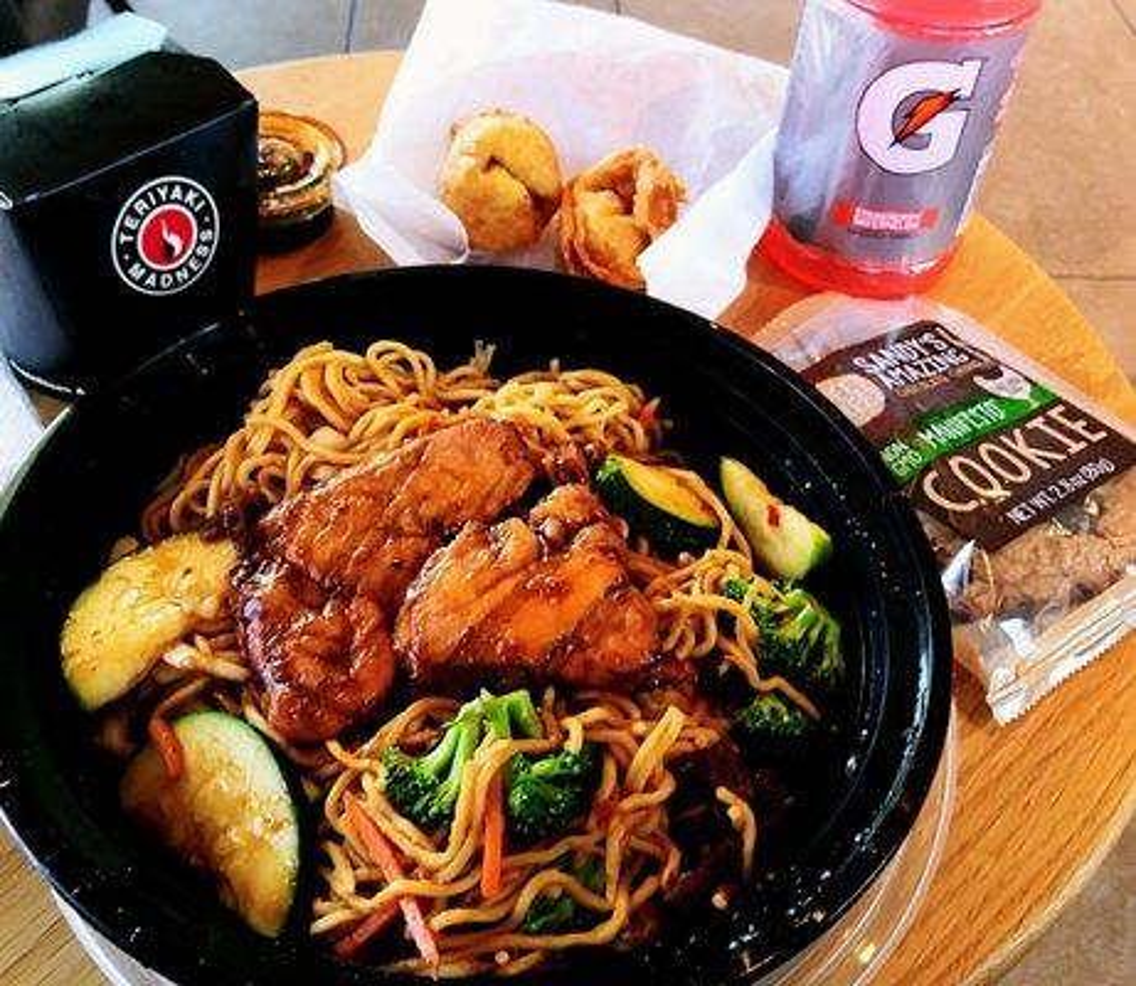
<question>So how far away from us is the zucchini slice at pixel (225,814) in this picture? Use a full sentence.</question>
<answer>The camera depth at the zucchini slice at pixel (225,814) is 47.5 centimeters.</answer>
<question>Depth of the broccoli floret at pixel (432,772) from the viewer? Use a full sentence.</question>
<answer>The camera is separated from the broccoli floret at pixel (432,772) by 47.9 centimeters.</answer>
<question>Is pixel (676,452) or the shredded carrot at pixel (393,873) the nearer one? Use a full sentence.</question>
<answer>Of pixel (676,452) and the shredded carrot at pixel (393,873), the one in front from the camera's view is the shredded carrot at pixel (393,873).</answer>
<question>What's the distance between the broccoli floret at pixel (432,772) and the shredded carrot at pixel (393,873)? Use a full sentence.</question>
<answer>The broccoli floret at pixel (432,772) and the shredded carrot at pixel (393,873) are 2.6 centimeters apart.</answer>
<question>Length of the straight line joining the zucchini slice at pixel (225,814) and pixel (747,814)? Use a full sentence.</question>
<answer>The Euclidean distance from the zucchini slice at pixel (225,814) to pixel (747,814) measures 12.7 centimeters.</answer>
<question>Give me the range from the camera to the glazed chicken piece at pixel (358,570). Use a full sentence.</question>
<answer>The glazed chicken piece at pixel (358,570) appears at a camera distance of 51.4 centimeters.</answer>
